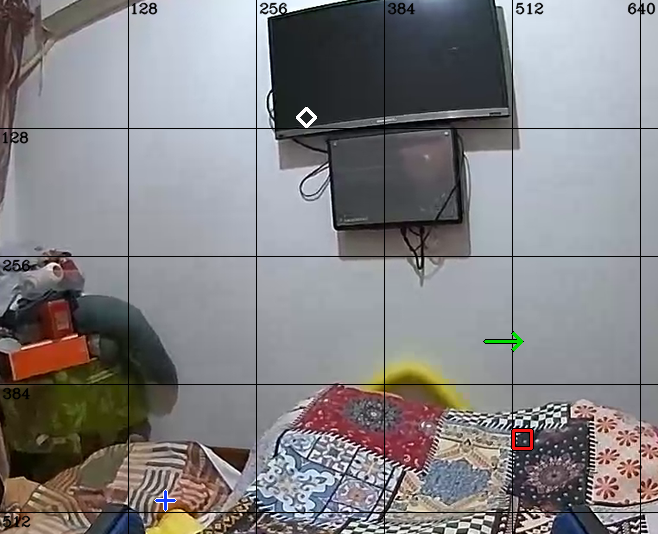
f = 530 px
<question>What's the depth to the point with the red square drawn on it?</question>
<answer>0.87 m.</answer>
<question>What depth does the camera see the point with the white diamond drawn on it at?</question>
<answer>1.64 m.</answer>
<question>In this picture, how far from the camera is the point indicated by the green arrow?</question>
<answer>1.55 m.</answer>
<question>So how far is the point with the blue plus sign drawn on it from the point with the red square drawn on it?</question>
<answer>0.78 m.</answer>
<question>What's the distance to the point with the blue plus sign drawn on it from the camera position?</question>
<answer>1.07 m.</answer>
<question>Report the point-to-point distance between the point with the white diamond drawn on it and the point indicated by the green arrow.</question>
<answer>0.96 m.</answer>
